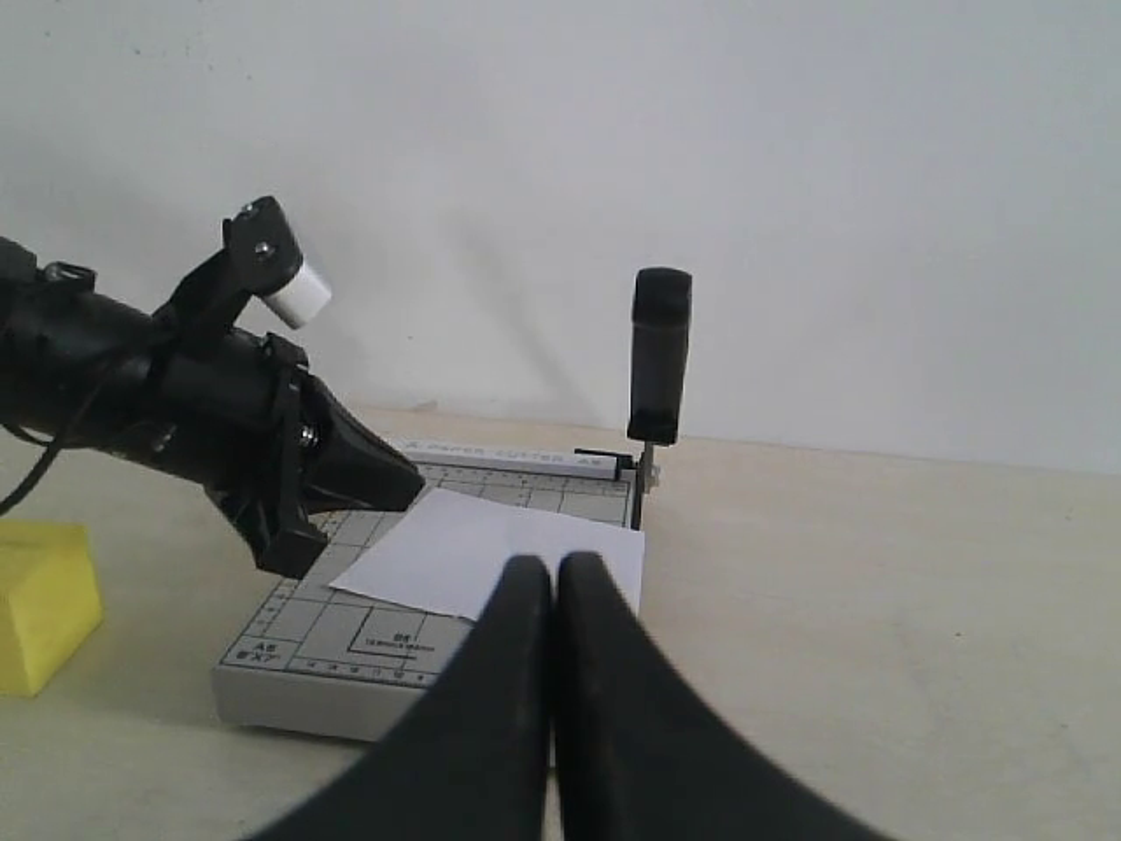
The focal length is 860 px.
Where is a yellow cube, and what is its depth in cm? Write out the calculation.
Location: (48, 582)
Edges: (51, 522), (51, 677)
Size in pixels = 677 - 522 = 155 px
Actual size ~ 7.6 cm
Distance = focal length * actual size / size in pixels = 860 * 7.6 / 155 = 42.2 cm
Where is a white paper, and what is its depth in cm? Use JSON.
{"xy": [442, 559], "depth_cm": 46.8}
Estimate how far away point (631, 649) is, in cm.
9.0
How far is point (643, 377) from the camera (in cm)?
30.9
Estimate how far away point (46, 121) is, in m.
0.700
